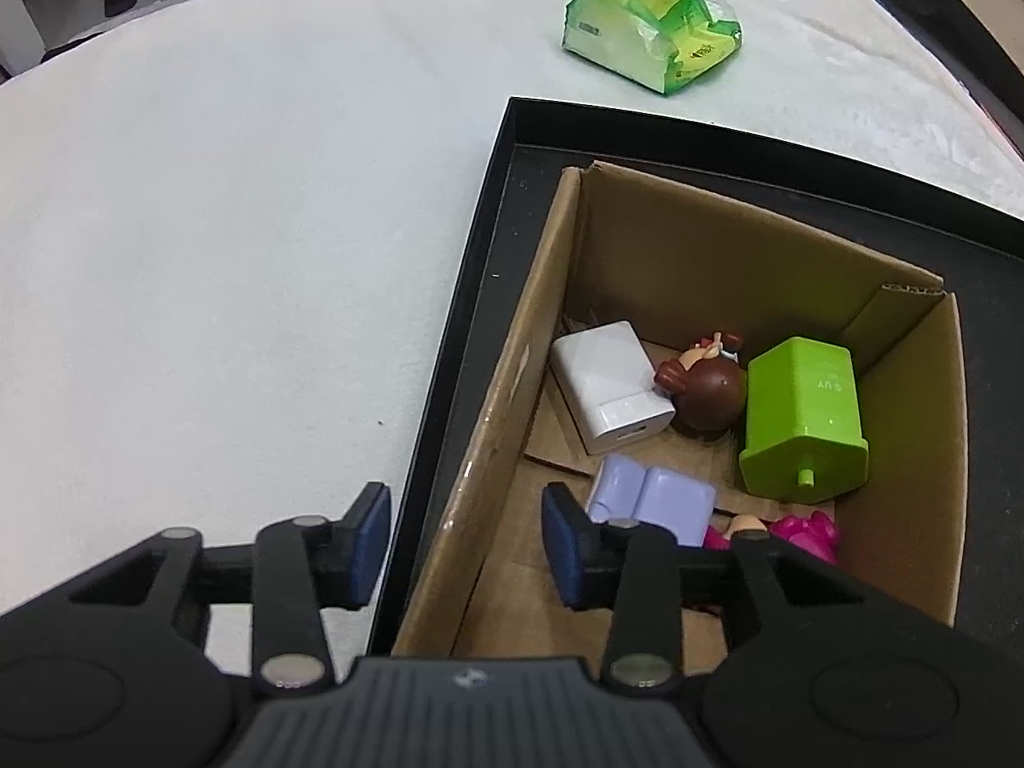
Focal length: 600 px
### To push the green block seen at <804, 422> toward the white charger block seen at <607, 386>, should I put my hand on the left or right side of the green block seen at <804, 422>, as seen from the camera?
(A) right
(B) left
(A) right

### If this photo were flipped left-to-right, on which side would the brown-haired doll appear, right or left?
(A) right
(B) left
(B) left

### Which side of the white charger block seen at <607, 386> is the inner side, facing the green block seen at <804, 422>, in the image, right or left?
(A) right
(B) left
(A) right

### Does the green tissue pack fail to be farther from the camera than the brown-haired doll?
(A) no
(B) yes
(A) no

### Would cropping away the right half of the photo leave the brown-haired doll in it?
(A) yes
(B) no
(B) no

